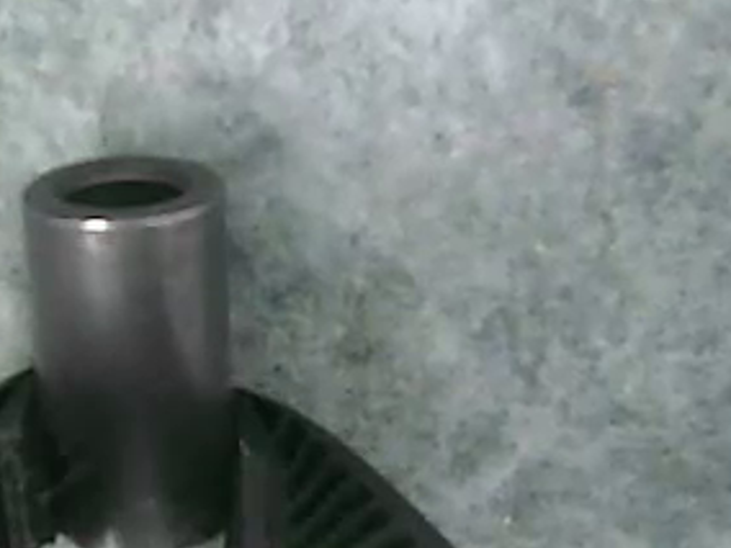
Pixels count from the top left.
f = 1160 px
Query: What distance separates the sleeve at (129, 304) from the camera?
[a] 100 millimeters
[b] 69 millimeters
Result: a
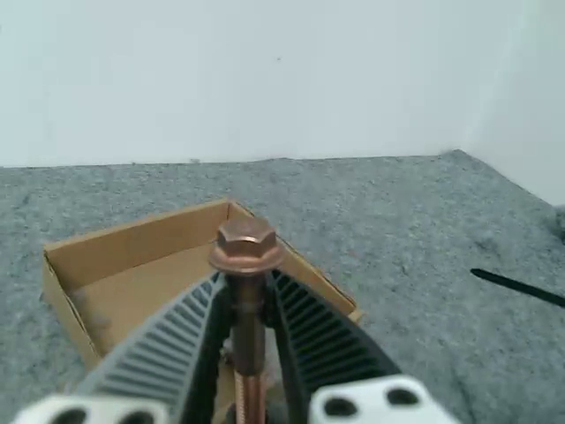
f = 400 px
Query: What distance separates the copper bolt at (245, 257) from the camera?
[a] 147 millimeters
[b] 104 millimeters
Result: b
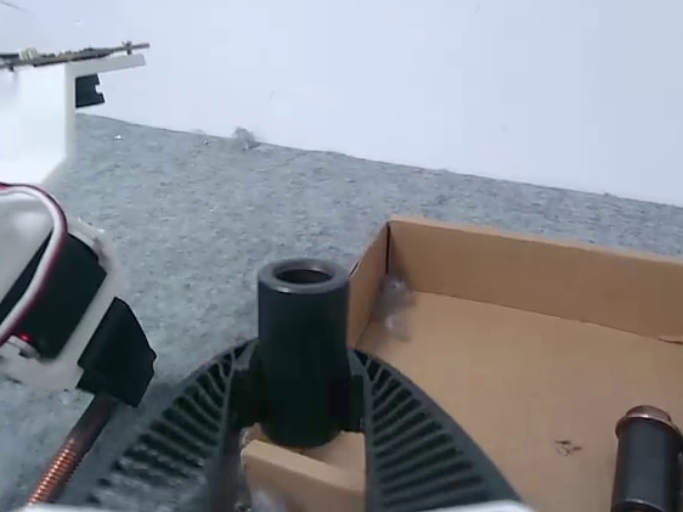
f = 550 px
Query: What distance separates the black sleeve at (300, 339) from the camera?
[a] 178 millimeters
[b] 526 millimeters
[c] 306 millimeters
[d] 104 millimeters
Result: d
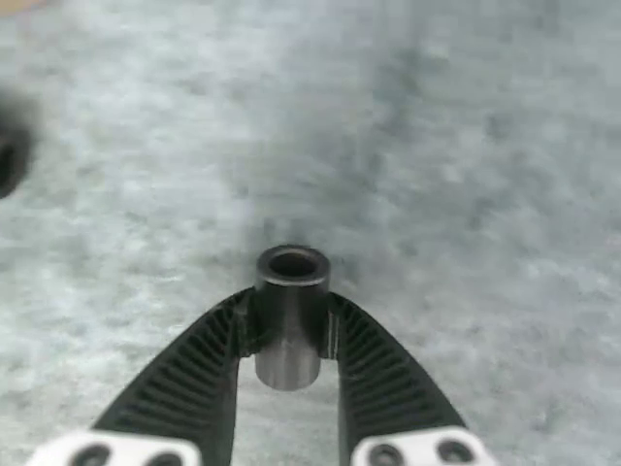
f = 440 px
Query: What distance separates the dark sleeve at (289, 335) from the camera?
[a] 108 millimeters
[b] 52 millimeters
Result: a
